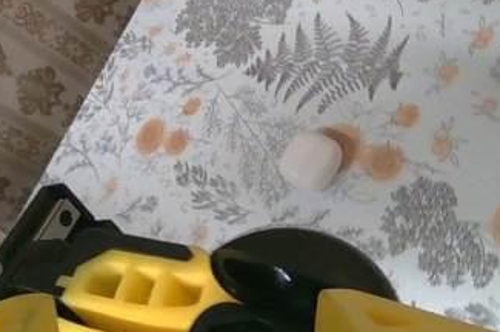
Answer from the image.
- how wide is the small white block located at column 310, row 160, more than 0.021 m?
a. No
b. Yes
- b.
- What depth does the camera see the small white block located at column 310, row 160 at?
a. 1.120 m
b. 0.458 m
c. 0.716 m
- b.
